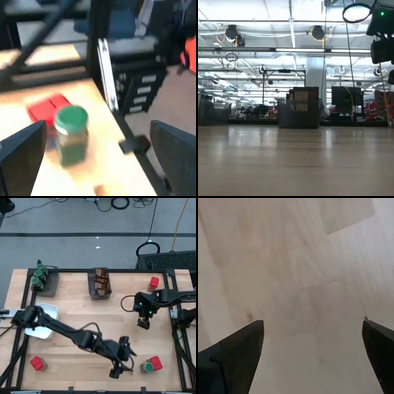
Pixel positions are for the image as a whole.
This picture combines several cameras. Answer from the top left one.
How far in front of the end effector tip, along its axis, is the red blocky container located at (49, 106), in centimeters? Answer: Close to 15.8 centimeters.
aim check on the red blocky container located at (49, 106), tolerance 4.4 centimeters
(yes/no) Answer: no
